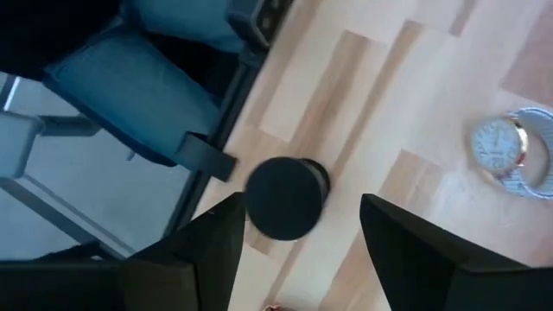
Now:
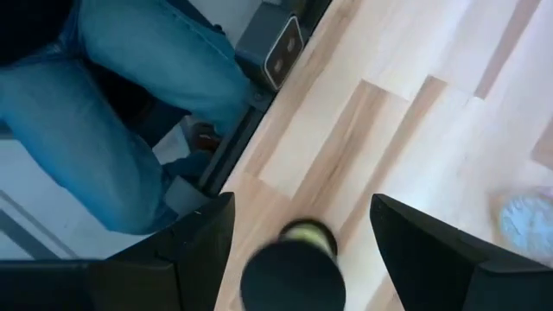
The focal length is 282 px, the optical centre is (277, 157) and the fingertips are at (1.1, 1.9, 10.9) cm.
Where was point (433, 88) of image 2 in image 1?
[411, 31]
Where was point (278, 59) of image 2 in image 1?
[264, 17]
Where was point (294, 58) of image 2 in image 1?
[281, 15]
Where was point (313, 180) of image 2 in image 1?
[306, 126]
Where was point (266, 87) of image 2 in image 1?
[258, 45]
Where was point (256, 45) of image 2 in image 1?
[245, 6]
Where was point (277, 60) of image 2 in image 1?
[264, 18]
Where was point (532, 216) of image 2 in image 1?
[497, 136]
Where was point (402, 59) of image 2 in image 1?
[381, 6]
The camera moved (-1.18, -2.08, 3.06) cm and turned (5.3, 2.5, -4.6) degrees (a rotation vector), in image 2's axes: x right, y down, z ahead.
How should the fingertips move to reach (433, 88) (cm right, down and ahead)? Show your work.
In image 1: (411, 31)
Lens distortion: small
Without the rotation = (411, 31) rotated by (-5.3, -2.5, 4.6) degrees = (400, 73)
Shift in x = 400 - 433 = -33 px
Pixels from centre = 400 - 277 = 123 px
Depth = (focal length * move right - pixels from centre * move ahead) / shift = (282 * (-1.18) - 123 * 3.06) / (-33) = (-332.76 - 376.38) / (-33) = -709.14 / (-33) = 21.5 cm
Right of the camera = (x - centre x) * depth / focal length = (433 - 277) * 21.5 / 282 = 11.9 cm
Down from the camera = (y - centre y) * depth / focal length = (88 - 157) * 21.5 / 282 = -5.3 cm
From the fingertips = (right, down, depth) - fingertips = (11.9, -5.3, 21.5) - (1.1, 1.9, 10.9) = (10.8, -7.2, 10.6) cm
Would closing now pinch that exact spot? no
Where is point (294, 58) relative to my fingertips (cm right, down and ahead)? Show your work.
In image 1: (281, 15)
Lens distortion: small
Without the rotation = (281, 15) rotated by (-5.3, -2.5, 4.6) degrees = (279, 47)
Shift in x = 279 - 294 = -15 px
Pixels from centre = 279 - 277 = 2 px
Depth = (focal length * move right - pixels from centre * move ahead) / shift = (282 * (-1.18) - 2 * 3.06) / (-15) = (-332.76 - 6.12) / (-15) = -338.88 / (-15) = 22.6 cm
Right of the camera = (x - centre x) * depth / focal length = (294 - 277) * 22.6 / 282 = 1.4 cm
Down from the camera = (y - centre y) * depth / focal length = (58 - 157) * 22.6 / 282 = -7.9 cm
From the fingertips = (right, down, depth) - fingertips = (1.4, -7.9, 22.6) - (1.1, 1.9, 10.9) = (0.3, -9.8, 11.7) cm
Would closing now pinch that exact spot? no
